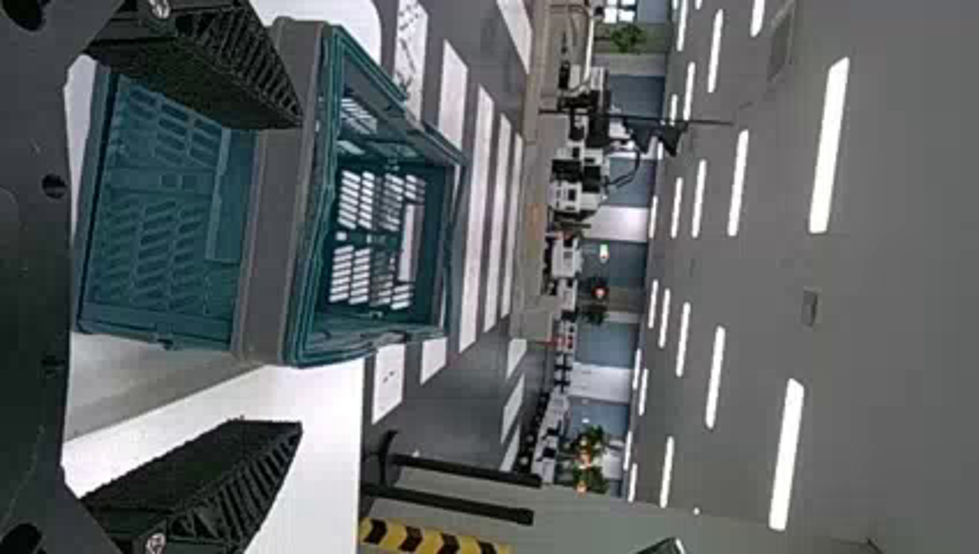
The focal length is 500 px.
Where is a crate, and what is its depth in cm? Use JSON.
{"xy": [264, 236], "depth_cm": 27.8}
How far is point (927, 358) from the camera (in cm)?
245.1
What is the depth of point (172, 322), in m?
0.30
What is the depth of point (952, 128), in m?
2.45
